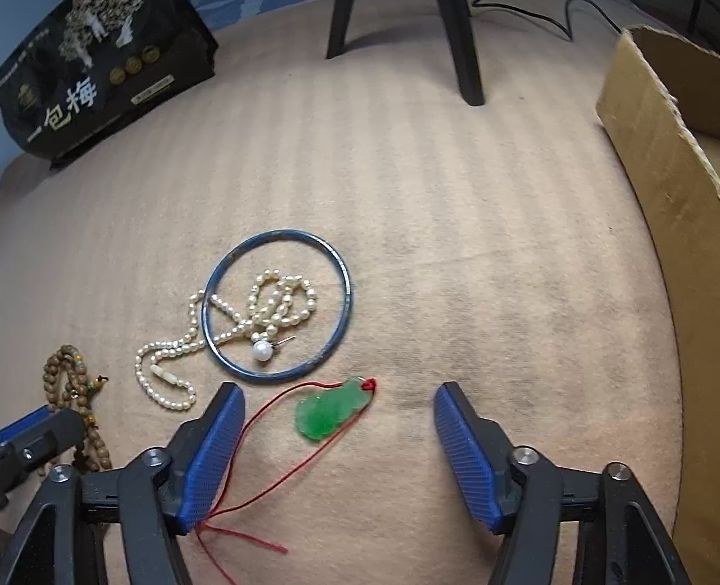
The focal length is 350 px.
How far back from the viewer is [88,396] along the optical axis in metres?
0.150

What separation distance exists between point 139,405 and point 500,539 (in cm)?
17.2

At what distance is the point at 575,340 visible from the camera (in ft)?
0.377

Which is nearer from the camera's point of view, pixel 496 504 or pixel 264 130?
pixel 496 504

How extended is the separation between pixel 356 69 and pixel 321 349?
188 mm

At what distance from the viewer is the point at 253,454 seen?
124 millimetres

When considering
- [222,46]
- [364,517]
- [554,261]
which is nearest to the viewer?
[364,517]

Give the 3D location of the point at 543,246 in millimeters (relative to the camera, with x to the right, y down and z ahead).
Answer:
(78, -20, 132)

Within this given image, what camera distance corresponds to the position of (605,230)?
128 mm

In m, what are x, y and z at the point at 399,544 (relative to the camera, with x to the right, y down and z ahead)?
(0.016, 0.091, 0.101)

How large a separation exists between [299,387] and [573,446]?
4.31 inches

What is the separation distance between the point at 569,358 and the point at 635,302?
0.143 ft

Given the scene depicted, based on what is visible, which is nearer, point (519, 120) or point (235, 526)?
point (235, 526)

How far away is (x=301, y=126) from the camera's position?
0.187 metres

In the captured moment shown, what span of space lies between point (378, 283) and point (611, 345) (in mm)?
101

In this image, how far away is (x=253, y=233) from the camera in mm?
164

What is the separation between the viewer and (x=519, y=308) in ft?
0.410

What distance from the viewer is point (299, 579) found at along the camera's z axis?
10.1 centimetres

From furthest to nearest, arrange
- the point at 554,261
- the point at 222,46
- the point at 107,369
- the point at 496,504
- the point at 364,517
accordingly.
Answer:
the point at 222,46 > the point at 107,369 > the point at 554,261 > the point at 364,517 > the point at 496,504

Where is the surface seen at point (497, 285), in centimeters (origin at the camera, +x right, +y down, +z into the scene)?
(5.5, -0.3, 13.0)

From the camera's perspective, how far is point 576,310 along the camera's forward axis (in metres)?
0.119

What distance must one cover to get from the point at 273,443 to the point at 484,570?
97 millimetres

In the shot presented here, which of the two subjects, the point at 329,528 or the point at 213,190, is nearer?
the point at 329,528
